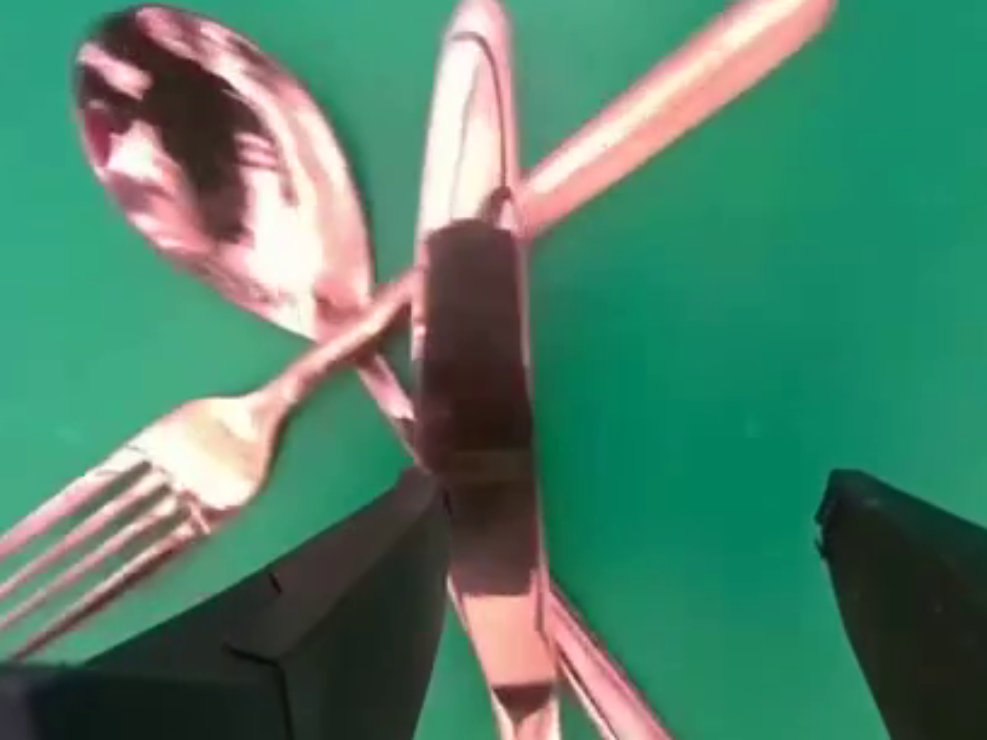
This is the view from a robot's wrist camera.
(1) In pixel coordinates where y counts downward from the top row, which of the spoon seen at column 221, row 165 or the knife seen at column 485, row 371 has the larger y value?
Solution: the knife
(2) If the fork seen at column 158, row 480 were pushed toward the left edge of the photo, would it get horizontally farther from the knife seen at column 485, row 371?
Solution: yes
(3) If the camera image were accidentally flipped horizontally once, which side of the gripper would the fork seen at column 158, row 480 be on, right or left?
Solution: right
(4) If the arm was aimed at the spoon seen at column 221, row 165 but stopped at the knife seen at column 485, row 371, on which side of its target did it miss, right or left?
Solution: right
